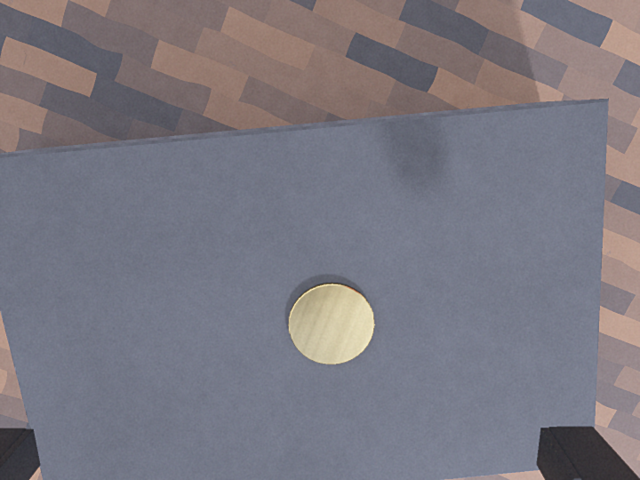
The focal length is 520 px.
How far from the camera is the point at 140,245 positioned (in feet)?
0.464

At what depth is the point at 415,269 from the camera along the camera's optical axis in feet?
0.478

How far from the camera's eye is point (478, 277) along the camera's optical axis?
0.481 feet

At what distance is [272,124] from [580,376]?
12.5 cm

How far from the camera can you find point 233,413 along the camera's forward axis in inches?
6.08

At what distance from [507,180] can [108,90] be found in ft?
0.422

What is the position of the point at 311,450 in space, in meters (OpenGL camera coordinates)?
(-0.003, -0.064, -0.158)

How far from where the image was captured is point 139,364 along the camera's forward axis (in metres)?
0.150

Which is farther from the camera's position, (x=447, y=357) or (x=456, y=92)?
(x=456, y=92)

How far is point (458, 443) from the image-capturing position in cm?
15.9

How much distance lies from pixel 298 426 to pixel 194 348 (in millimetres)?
39

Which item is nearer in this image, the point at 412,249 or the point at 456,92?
the point at 412,249

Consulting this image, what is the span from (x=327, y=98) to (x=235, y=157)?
51 millimetres

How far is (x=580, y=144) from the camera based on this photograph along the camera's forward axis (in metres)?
0.139

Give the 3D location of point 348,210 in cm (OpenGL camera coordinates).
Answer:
(0.8, 0.8, -14.1)

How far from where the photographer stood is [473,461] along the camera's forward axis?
0.161m
